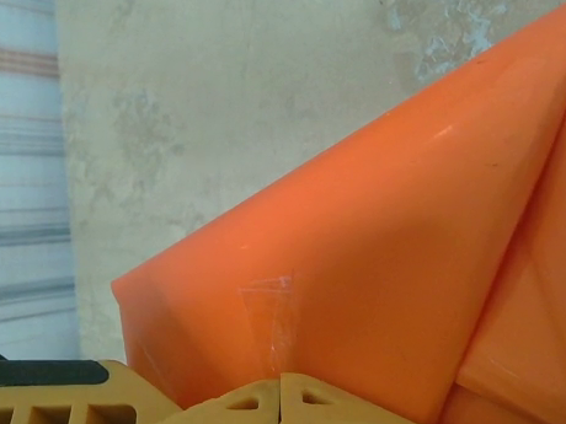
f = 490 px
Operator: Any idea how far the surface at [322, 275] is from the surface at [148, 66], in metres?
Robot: ~0.403 metres
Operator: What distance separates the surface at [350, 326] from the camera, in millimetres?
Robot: Close to 85 millimetres.
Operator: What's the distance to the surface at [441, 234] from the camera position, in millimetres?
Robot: Maybe 74 millimetres.
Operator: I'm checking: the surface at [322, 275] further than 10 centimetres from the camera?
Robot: No.
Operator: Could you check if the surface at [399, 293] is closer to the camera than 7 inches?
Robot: Yes.
